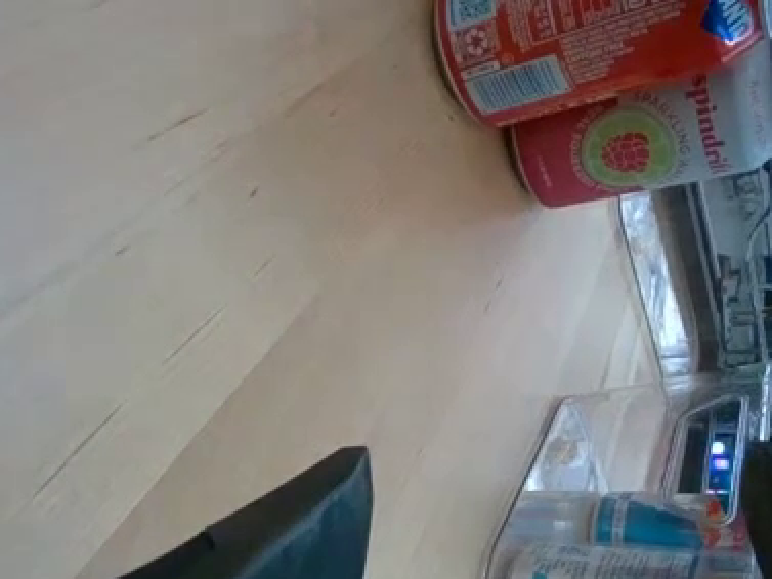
Query: I'd like to know the vertical offset, gripper frame, from my fingers' line to the red can at <543, 58>. Give it in cm. Leave out the unit. Positive means up.
Result: 7.6
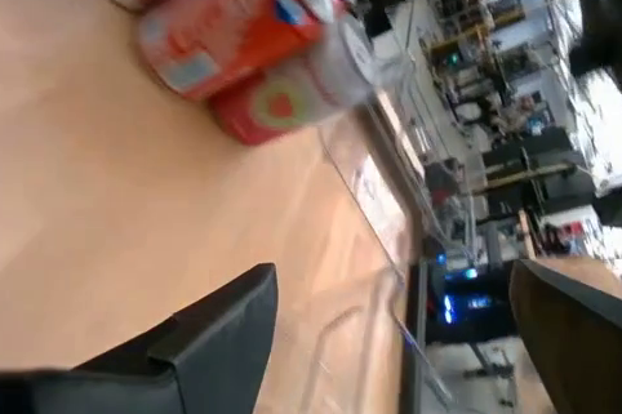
Query: I'd like to know the vertical offset, gripper frame, from my fingers' line to the can at <323, 81>. Give it in cm. Leave out the unit. Count up as positive.
Result: 3.7
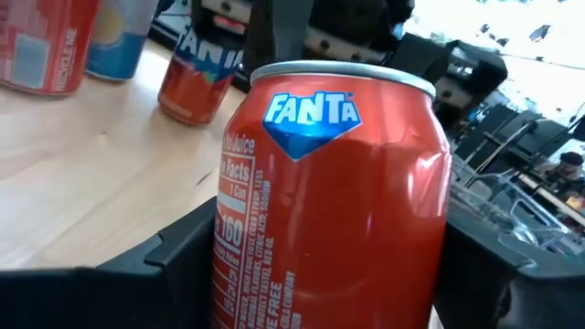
Query: I'd like to know the vertical offset, gripper frame, from my fingers' line to the red soda can at <335, 165>. Give it in cm. Leave out the unit. Count up as positive.
Result: 3.3
